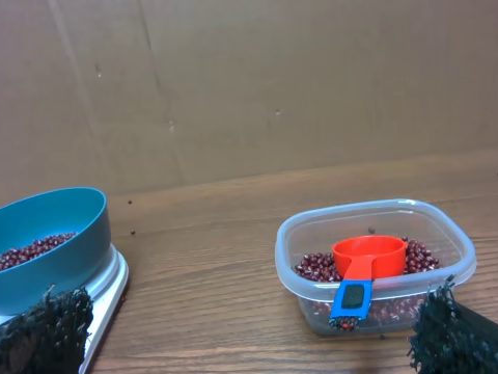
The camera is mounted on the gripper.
<question>If the frame stays fixed, which way must the picture move to put the scale at (107,285) in the centre, left or right?</question>
<answer>right</answer>
<question>To fix the centring error on the scale at (107,285), should the camera be rotated left or right?</question>
<answer>left</answer>
